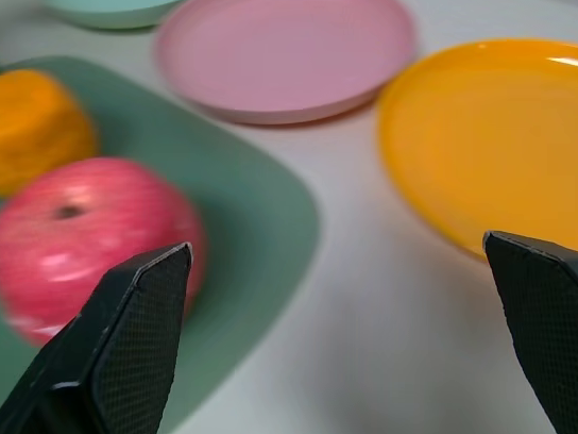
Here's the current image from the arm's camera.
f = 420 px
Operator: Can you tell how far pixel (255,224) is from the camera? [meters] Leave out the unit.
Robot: 0.230
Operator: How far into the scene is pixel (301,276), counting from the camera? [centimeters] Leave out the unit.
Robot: 20.9
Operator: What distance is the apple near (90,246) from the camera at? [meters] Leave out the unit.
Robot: 0.144
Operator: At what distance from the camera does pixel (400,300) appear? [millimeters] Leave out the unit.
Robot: 197
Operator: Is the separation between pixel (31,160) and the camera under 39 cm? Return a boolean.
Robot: true
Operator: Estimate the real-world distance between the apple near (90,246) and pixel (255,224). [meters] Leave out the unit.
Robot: 0.100
